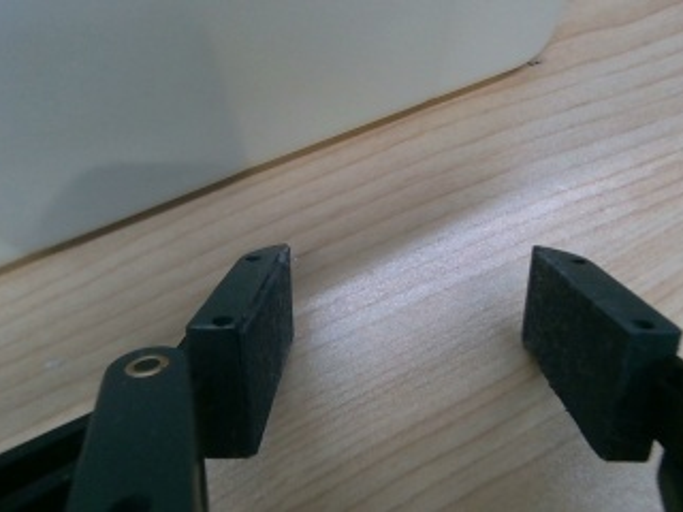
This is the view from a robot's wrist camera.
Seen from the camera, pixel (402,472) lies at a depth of 9 centimetres.
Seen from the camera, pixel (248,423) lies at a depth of 7 centimetres.
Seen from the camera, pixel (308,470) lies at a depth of 9 centimetres.
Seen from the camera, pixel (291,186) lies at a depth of 13 centimetres.
